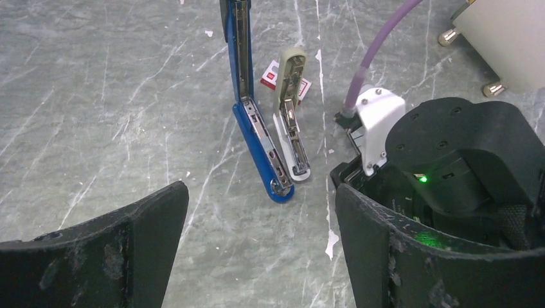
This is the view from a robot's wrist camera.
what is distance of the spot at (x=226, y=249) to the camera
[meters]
It's 0.347 m away.

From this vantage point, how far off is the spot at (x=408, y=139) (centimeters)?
Looks like 18.1 cm.

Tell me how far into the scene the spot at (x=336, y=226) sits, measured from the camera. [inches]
It's about 15.1 in away.

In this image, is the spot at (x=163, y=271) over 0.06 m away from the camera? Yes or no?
yes

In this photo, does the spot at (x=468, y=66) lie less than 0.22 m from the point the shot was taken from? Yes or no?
no

